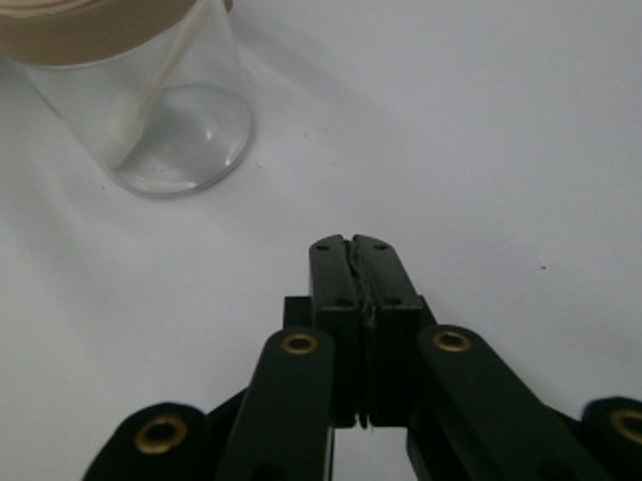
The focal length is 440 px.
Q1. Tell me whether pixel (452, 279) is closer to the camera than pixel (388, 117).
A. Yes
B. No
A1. A

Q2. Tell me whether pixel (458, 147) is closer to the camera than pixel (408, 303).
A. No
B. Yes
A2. A

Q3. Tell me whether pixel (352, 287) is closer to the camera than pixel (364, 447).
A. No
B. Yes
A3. B

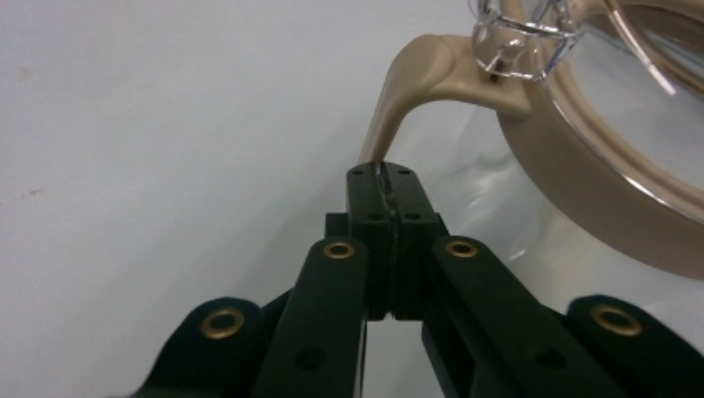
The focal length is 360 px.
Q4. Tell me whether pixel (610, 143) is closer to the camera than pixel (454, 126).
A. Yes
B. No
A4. A

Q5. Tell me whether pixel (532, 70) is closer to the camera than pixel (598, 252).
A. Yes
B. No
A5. A

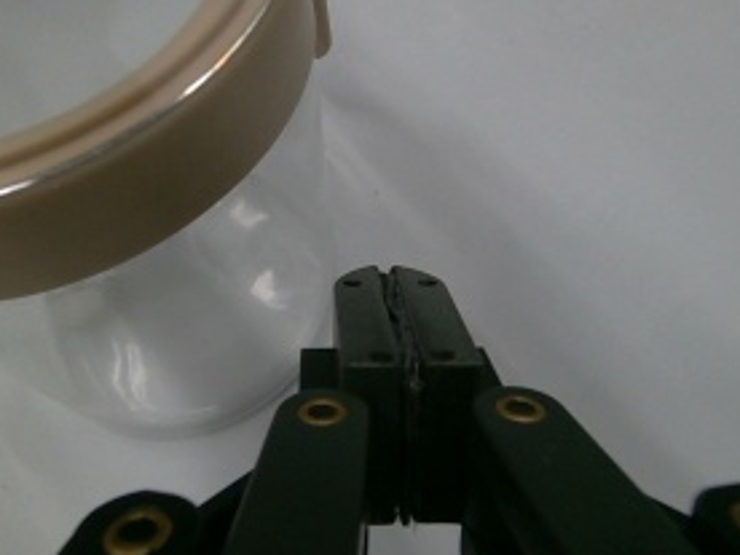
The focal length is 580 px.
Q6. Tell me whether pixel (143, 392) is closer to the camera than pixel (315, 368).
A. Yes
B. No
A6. B

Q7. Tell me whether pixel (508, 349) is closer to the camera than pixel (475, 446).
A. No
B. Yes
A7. A

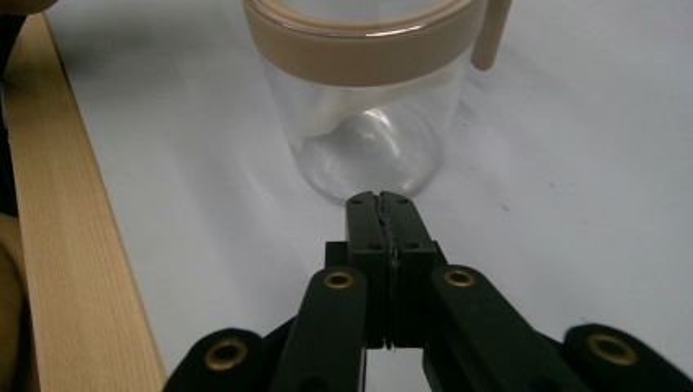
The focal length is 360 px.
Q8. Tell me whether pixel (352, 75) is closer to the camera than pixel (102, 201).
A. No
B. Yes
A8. B

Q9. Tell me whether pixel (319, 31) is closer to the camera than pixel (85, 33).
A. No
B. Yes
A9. B

